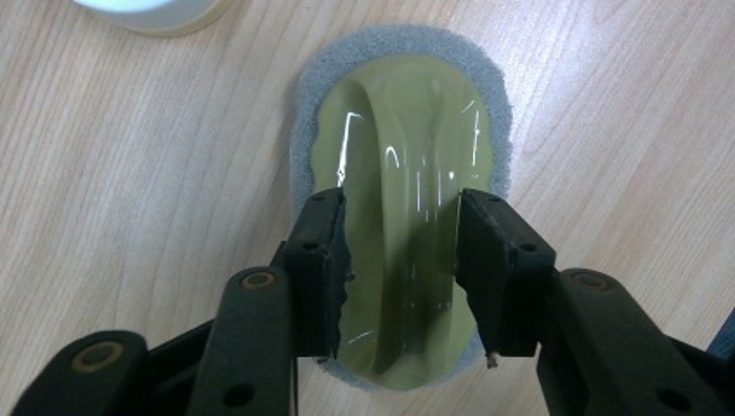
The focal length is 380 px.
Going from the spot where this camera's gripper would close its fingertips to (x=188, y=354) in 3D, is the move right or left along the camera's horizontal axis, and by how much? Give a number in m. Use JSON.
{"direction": "left", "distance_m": 0.041}

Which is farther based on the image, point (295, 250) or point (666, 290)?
point (666, 290)

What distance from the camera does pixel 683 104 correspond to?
15.6cm

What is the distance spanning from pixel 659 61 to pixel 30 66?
0.816ft

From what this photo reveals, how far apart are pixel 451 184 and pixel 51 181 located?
6.25 inches

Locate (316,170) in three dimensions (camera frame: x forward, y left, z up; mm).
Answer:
(118, 16, 12)

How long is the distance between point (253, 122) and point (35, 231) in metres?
0.102

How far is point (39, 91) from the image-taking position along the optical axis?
0.145 m

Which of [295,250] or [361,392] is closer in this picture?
[295,250]

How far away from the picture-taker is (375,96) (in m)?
0.096

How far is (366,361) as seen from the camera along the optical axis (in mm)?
113

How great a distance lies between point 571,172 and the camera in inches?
6.23

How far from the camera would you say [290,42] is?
0.146 meters

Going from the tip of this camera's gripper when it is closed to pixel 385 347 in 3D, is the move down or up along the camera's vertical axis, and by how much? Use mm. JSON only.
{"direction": "down", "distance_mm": 31}

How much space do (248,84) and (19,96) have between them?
8.8cm

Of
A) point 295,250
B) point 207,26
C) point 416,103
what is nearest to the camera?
point 295,250

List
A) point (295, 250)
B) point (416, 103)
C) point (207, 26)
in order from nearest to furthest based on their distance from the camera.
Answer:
1. point (295, 250)
2. point (416, 103)
3. point (207, 26)

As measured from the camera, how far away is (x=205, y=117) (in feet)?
0.490

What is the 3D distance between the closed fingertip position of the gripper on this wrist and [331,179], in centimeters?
2.6

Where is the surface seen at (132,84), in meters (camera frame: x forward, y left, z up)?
(0.146, 0.092, 0.049)

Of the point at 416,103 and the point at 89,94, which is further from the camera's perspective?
the point at 89,94

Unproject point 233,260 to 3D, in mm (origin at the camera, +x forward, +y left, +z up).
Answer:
(160, 57, -22)

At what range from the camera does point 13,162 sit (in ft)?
0.488

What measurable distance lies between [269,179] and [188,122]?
0.039 meters

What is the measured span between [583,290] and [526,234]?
1.6 cm

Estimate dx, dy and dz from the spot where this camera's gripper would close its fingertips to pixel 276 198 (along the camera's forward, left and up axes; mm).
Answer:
(43, 47, 12)

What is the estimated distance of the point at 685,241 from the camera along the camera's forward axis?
16.6 cm
